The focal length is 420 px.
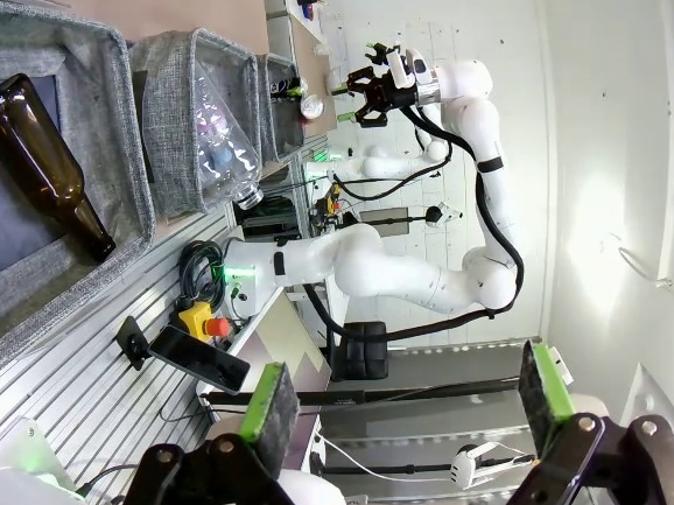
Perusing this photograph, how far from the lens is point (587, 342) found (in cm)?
283.8

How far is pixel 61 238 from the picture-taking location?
1.098 ft

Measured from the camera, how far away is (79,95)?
0.34 metres

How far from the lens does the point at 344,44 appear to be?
10.883 ft

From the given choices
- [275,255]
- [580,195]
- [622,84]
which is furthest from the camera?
[580,195]

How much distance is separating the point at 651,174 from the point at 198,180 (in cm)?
237.4

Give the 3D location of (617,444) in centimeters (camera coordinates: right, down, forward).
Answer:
(7.2, 4.9, 8.3)

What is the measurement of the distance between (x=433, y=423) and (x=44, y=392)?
351.9cm

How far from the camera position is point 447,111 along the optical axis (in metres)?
0.88

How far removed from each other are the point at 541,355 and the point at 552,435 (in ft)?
0.11

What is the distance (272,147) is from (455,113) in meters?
0.39

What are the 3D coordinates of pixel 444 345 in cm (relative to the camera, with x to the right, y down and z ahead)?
(110.9, 95.6, 417.2)

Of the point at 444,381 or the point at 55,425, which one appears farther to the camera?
the point at 444,381

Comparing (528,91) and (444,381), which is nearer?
(528,91)

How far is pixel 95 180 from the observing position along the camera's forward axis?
0.38m

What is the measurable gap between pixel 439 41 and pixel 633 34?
175.0 cm

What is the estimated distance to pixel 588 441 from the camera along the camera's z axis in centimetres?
7.9

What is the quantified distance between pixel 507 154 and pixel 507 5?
131.0 centimetres

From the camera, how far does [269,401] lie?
0.373 feet

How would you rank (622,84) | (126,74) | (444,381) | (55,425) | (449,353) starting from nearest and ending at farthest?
(126,74), (55,425), (622,84), (444,381), (449,353)

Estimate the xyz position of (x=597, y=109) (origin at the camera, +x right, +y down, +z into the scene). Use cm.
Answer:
(177.5, -96.9, 237.5)

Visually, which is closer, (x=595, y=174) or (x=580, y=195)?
(x=595, y=174)

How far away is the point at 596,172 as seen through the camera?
2543 millimetres
